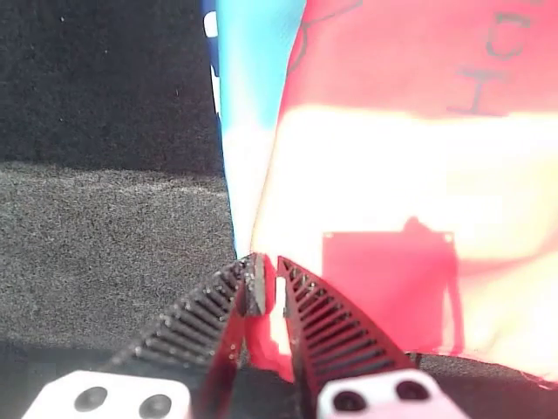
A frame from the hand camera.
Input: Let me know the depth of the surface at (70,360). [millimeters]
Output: around 250 millimeters
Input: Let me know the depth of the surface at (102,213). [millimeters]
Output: around 222 millimeters
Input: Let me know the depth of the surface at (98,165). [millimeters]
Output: around 215 millimeters
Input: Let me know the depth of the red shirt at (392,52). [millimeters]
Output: around 152 millimeters
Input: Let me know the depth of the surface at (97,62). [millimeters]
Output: around 199 millimeters
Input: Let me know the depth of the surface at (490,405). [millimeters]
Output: around 260 millimeters
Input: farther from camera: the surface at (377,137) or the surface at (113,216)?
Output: the surface at (113,216)
